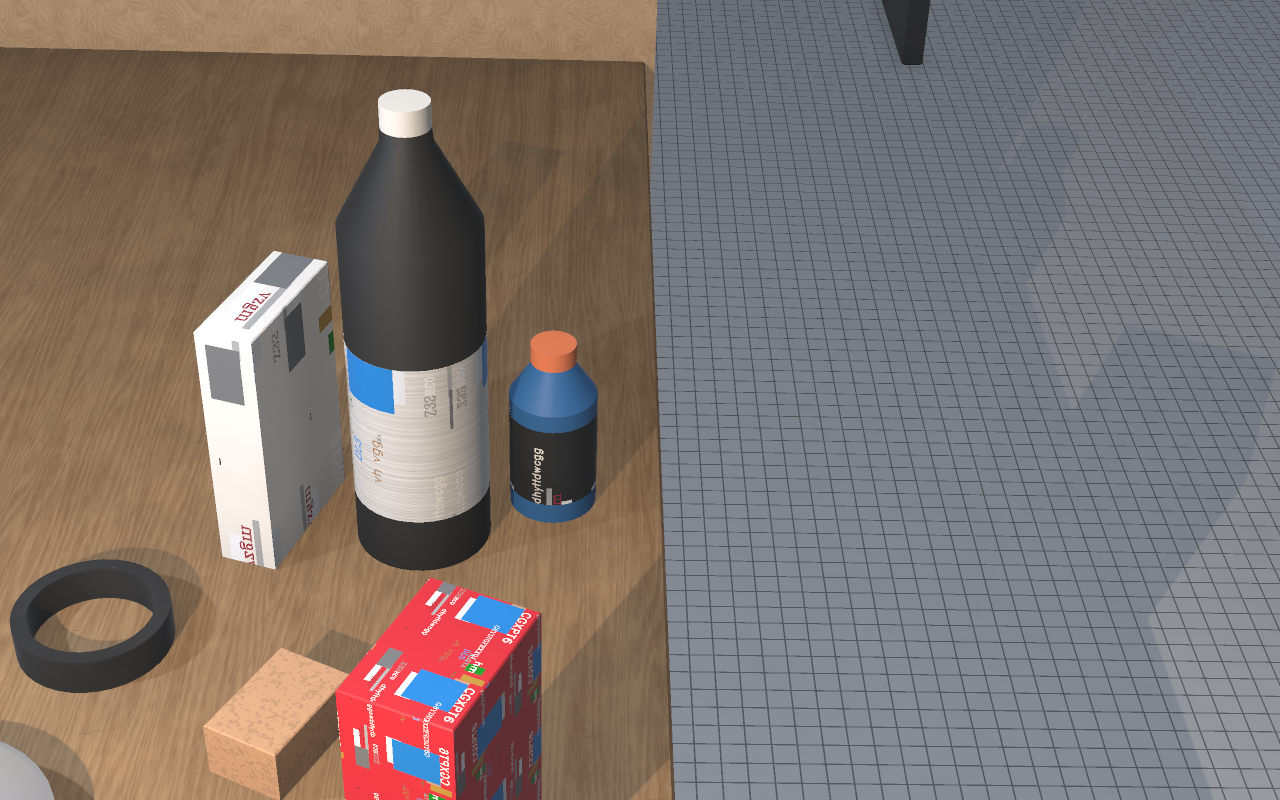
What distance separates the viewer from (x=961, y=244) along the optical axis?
2.804m

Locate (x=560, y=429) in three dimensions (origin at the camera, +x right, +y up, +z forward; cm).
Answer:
(-5.1, -1.9, 117.5)

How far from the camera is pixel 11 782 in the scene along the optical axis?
0.992m

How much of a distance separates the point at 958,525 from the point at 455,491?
3.941 feet

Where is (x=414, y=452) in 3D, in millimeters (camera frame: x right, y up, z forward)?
(-139, -32, 1120)

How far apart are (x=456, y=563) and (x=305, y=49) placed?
32.04 inches

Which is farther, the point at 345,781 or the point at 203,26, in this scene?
the point at 203,26

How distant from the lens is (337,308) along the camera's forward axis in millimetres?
1431

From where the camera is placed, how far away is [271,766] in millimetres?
994

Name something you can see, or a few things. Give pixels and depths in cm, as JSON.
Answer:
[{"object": "box", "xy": [271, 407], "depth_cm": 111.4}]

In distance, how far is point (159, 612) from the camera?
1098 millimetres

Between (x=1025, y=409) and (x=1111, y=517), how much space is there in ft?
0.786

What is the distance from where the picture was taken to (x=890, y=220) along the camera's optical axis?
2.859m

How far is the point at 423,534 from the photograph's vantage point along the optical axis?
115.7 centimetres

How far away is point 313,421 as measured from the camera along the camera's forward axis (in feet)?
3.869

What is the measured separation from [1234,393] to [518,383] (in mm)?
1581
